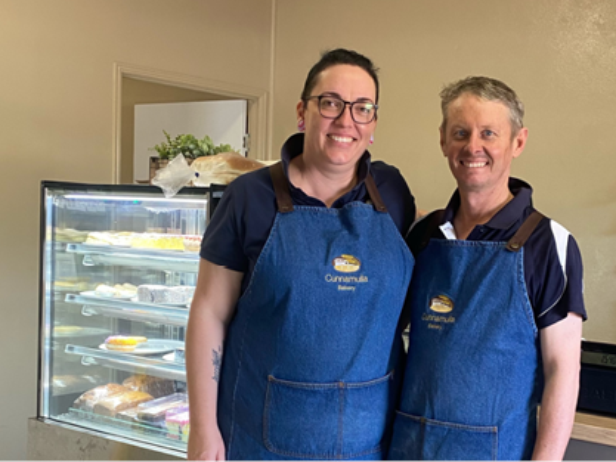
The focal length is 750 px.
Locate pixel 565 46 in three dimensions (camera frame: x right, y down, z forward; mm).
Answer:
(1400, -1007, 3996)

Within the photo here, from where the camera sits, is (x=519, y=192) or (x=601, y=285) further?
(x=601, y=285)

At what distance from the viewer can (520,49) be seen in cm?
416

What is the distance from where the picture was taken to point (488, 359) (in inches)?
58.4

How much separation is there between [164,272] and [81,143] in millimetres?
1453

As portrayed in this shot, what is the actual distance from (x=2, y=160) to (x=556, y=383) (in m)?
3.29

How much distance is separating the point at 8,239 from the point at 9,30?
1.08 metres

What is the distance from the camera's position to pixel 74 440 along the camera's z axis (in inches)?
123

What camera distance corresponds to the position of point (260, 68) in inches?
206

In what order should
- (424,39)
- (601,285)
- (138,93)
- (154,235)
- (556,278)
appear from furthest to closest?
1. (138,93)
2. (424,39)
3. (601,285)
4. (154,235)
5. (556,278)

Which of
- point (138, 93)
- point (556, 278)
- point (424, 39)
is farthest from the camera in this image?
point (138, 93)

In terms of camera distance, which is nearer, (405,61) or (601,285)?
(601,285)

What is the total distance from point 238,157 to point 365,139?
1166 millimetres

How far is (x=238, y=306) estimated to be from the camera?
170 centimetres

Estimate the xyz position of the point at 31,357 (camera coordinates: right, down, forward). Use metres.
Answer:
(-1.48, 0.68, 4.14)

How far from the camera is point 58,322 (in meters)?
3.33

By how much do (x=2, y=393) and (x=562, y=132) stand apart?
3286 mm

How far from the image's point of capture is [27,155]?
403 cm

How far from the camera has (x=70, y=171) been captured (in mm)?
4226

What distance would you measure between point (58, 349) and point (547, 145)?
2698 mm

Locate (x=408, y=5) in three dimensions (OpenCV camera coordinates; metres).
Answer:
(0.63, -1.42, 4.65)

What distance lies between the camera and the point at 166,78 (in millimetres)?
4651

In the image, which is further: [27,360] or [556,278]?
[27,360]
